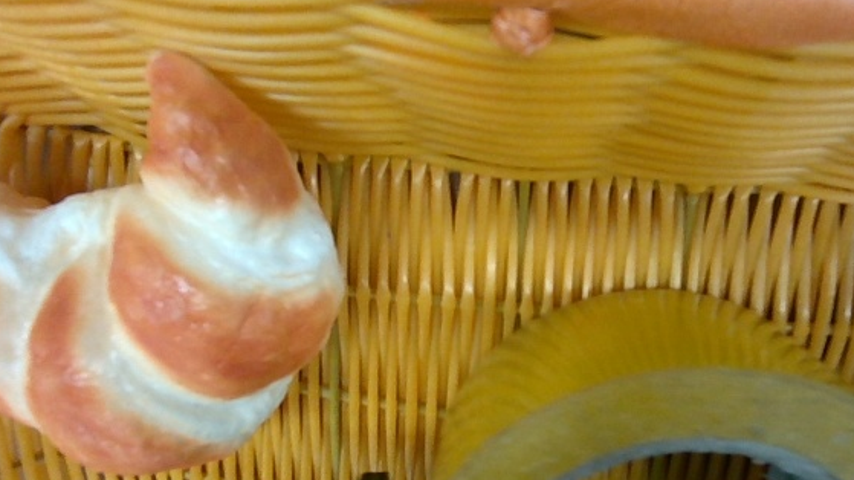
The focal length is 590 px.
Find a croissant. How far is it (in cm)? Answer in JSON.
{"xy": [158, 309], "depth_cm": 10.7}
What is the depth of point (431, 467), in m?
0.170
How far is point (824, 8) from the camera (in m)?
0.080
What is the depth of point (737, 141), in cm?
11.6
